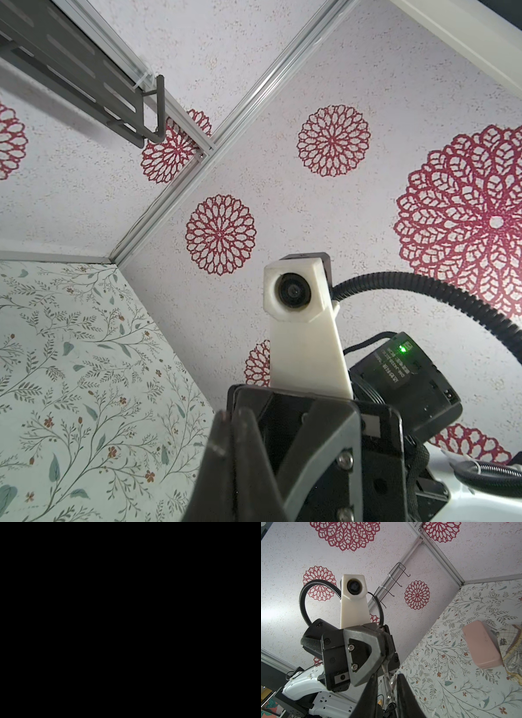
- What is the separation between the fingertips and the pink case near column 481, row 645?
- 0.399 m
